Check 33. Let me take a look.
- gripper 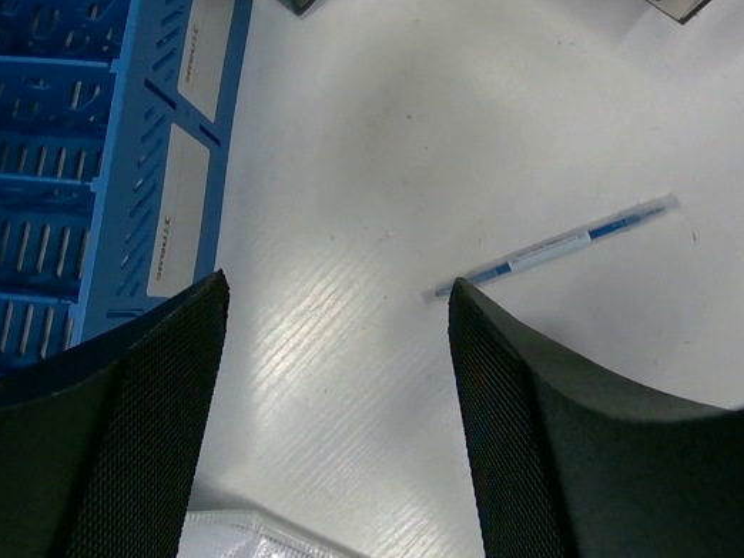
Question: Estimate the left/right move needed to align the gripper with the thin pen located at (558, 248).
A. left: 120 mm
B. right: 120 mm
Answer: B. right: 120 mm

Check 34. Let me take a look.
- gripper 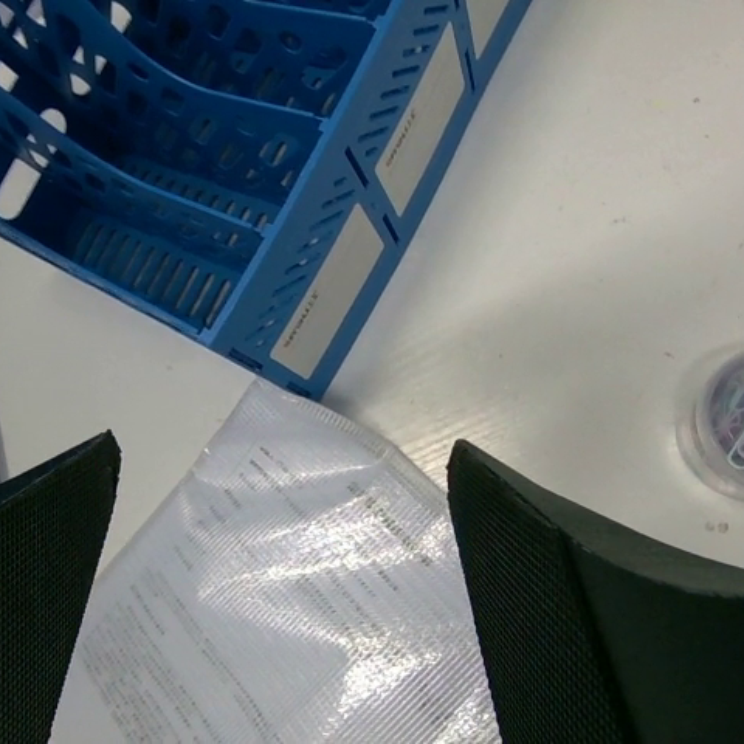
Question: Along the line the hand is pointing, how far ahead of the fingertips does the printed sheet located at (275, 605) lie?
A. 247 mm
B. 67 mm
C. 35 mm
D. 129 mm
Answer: C. 35 mm

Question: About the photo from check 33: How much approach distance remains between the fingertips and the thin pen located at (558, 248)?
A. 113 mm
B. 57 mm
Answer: A. 113 mm

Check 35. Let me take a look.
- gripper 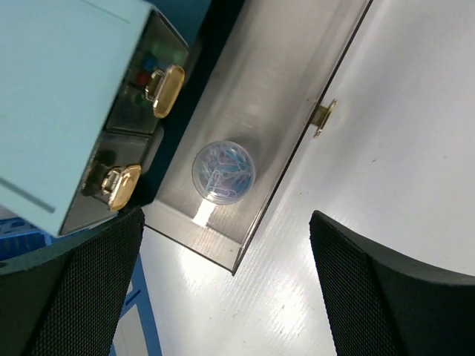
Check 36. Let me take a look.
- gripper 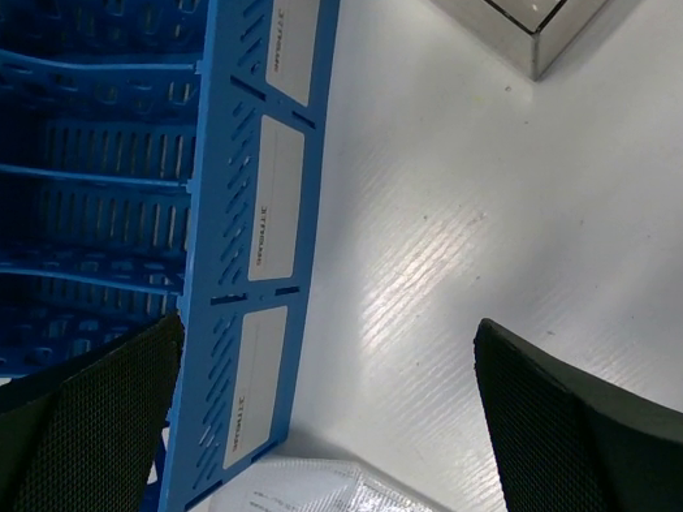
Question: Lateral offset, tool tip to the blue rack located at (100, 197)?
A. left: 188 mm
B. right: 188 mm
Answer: A. left: 188 mm

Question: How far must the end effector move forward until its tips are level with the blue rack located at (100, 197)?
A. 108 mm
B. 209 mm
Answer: B. 209 mm

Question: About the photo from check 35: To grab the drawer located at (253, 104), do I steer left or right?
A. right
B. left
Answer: A. right

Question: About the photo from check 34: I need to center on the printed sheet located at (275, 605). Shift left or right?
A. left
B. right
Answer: A. left

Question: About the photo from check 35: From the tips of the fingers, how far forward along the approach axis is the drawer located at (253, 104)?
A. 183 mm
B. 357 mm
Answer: A. 183 mm

